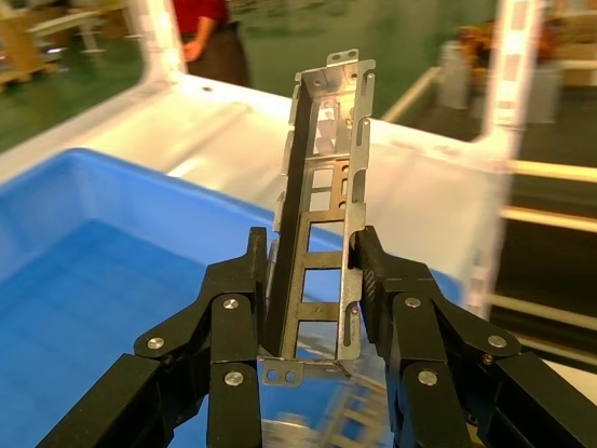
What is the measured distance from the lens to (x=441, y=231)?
0.458 metres

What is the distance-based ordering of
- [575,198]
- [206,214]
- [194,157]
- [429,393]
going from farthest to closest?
[575,198], [194,157], [206,214], [429,393]

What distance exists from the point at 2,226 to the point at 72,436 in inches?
14.81

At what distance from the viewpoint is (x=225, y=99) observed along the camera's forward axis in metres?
0.699

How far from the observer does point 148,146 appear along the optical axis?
0.606 meters

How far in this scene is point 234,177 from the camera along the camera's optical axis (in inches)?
21.69

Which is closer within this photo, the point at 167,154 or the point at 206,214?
the point at 206,214

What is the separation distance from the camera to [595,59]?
61.90 inches

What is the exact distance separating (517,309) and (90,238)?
108.7cm

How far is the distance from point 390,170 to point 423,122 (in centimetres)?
96.3

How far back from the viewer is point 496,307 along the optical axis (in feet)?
3.951

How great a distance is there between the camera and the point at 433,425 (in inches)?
3.30

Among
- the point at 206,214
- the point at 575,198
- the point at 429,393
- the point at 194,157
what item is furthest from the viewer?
the point at 575,198

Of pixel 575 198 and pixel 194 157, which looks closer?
pixel 194 157

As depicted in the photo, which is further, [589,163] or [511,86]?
[589,163]

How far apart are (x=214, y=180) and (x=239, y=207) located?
19.4 centimetres

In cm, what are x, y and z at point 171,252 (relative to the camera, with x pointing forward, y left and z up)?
(43.1, 11.8, -2.6)

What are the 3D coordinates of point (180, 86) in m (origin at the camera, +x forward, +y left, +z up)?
(0.727, 0.182, 0.212)

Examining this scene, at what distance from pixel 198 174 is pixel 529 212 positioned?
32.34 inches

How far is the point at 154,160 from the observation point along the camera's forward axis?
58.3cm

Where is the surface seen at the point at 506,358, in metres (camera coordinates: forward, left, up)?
(0.103, -0.046, -0.030)

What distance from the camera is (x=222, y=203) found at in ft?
1.219

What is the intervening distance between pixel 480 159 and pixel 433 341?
46.9 centimetres
